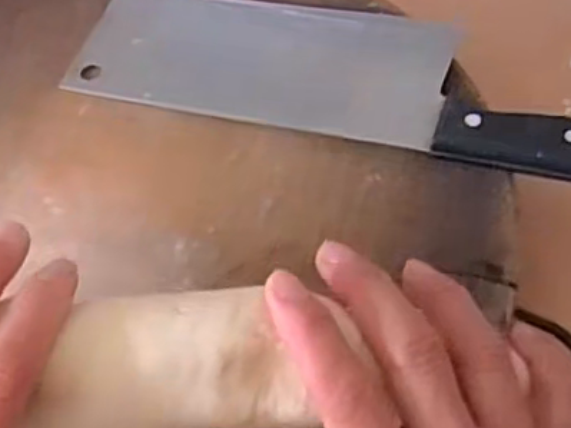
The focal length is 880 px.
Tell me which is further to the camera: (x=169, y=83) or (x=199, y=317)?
(x=169, y=83)

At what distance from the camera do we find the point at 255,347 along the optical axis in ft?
0.90

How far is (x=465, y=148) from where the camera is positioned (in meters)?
0.37

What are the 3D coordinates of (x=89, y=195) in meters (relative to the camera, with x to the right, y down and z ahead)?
(-0.084, -0.008, 0.386)

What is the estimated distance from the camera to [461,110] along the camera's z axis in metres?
0.37

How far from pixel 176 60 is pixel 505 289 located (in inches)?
7.68

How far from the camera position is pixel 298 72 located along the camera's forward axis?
1.381 feet

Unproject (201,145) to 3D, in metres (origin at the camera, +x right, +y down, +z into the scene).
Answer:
(-0.038, -0.031, 0.400)

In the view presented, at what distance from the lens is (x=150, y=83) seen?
0.42 metres

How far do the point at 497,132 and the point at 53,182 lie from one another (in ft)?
0.63

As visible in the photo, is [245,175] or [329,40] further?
[329,40]

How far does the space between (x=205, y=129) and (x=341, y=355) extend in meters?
0.17

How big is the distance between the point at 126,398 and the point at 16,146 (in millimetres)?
178

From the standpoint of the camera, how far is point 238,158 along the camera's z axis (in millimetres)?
392

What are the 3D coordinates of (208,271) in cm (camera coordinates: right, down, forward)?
(-3.1, 2.3, 35.9)

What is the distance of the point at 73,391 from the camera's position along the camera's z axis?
0.27 meters

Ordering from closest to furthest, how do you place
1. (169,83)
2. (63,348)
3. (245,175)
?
(63,348) → (245,175) → (169,83)

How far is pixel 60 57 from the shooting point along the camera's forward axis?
1.451 feet

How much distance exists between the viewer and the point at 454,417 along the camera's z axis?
0.863 ft

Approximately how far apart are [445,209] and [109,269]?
0.458 ft

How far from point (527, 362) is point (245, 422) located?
9.8 cm

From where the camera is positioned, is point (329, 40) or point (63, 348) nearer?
point (63, 348)

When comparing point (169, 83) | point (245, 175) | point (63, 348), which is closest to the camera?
point (63, 348)
